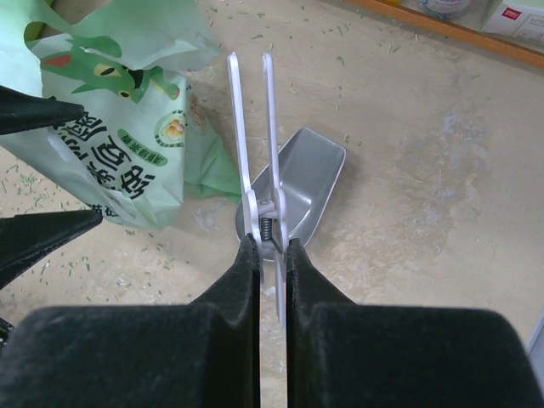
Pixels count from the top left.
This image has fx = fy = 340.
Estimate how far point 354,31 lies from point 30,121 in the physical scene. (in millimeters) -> About 318 millimeters, straight-line.
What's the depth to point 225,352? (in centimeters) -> Maybe 4.4 centimeters.
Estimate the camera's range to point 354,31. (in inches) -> Maybe 14.2 inches.
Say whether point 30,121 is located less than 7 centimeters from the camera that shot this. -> No
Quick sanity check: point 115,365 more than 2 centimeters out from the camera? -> Yes
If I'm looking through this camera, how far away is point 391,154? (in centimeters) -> 35.1 centimeters or so.
